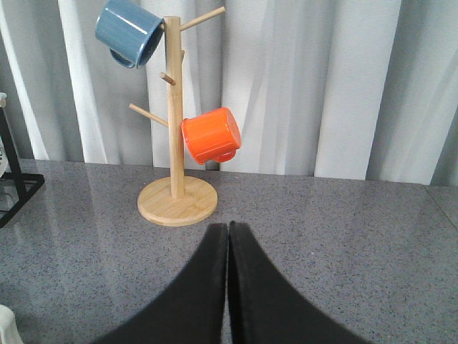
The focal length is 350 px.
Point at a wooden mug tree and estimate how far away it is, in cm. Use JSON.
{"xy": [177, 200], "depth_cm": 57.8}
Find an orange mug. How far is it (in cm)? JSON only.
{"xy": [210, 134], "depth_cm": 49.8}
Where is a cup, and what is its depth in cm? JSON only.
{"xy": [131, 30], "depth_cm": 44.7}
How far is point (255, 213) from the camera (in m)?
0.572
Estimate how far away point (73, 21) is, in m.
0.558
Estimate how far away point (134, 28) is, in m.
0.447
